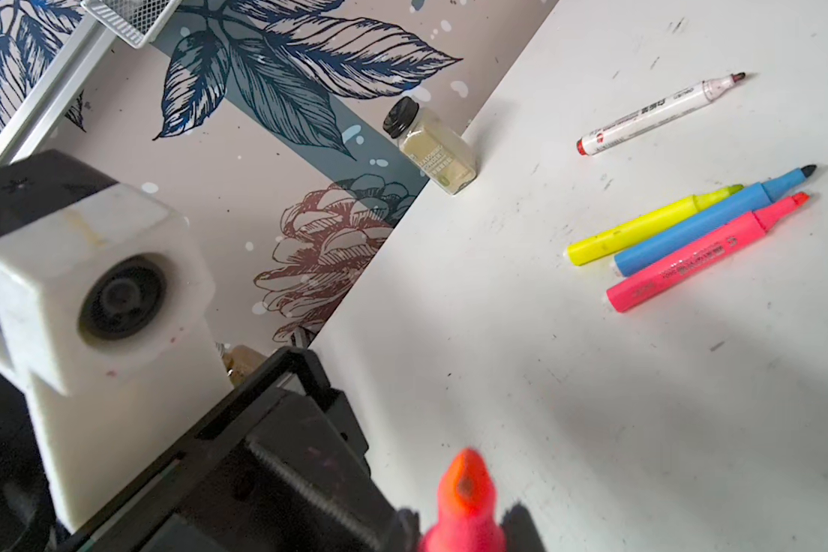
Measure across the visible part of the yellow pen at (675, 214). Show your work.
Physical size ≈ 11.7 cm
Edge pixels: (569, 258), (743, 187)
Size in pixels = √((743 - 569)² + (258 - 187)²) = 188 px
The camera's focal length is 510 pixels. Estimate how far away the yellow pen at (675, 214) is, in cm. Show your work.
Distance from the camera = focal length × physical size / size in pixels = 510 × 11.7 / 188 = 31.7 cm
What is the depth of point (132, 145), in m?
0.57
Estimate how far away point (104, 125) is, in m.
0.56
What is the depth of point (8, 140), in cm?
50.1
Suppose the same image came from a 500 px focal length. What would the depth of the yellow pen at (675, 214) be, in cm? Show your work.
Distance from the camera = focal length × physical size / size in pixels = 500 × 11.7 / 188 = 31.1 cm
